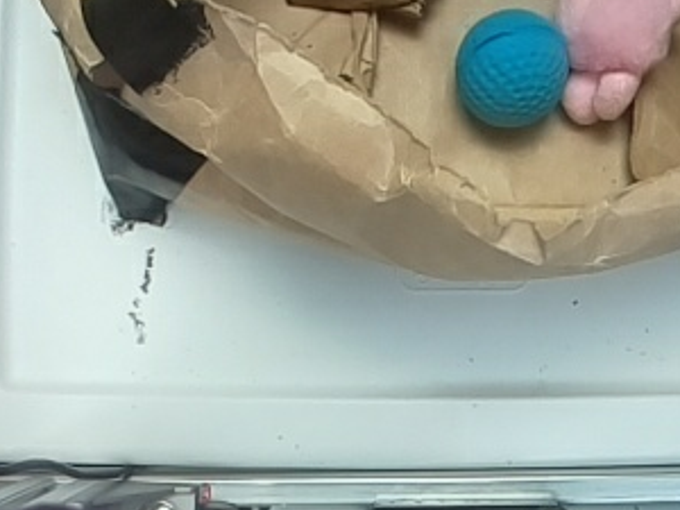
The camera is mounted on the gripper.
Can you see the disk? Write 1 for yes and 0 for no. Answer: 0
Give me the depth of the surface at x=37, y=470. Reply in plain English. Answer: About 0.292 m.
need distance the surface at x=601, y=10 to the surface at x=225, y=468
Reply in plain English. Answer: It comes to 0.216 m.
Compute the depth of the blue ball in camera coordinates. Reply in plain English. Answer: It's 0.259 m away.
